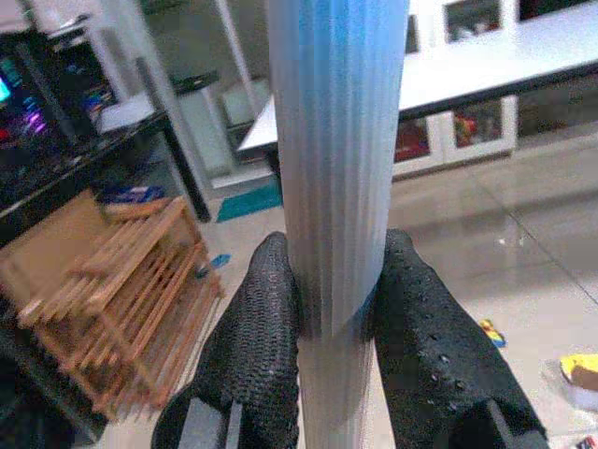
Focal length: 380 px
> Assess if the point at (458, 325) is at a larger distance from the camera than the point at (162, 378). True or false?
False
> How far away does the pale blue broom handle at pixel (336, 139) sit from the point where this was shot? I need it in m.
About 0.061 m
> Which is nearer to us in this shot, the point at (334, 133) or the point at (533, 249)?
The point at (334, 133)
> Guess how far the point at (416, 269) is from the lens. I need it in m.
About 0.078 m
